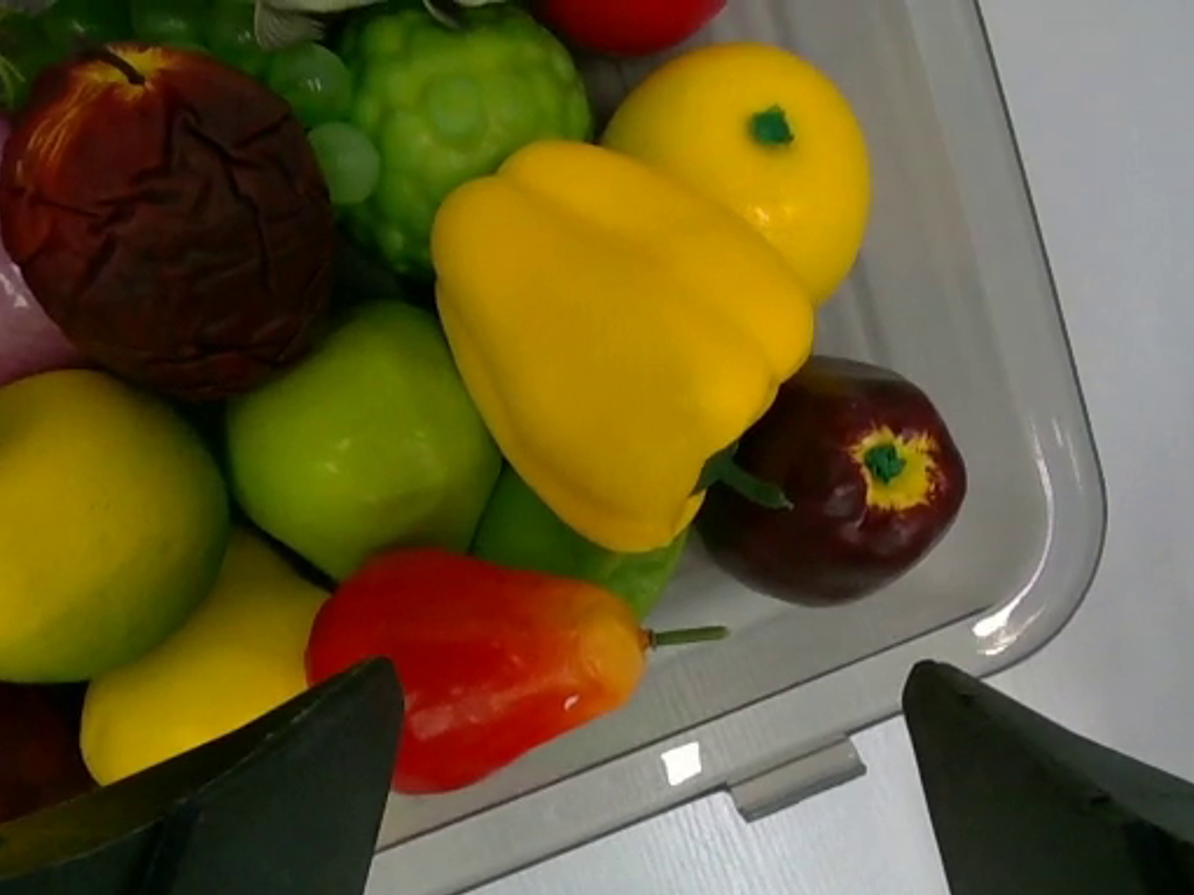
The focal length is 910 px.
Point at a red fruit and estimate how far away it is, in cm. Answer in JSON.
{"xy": [167, 223], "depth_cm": 17.3}
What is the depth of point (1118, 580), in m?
0.343
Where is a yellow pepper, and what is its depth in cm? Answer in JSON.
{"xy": [625, 321], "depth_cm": 19.4}
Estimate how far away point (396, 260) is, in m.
0.246
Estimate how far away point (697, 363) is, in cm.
19.2
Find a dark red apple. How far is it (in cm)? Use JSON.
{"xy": [851, 442], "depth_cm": 23.1}
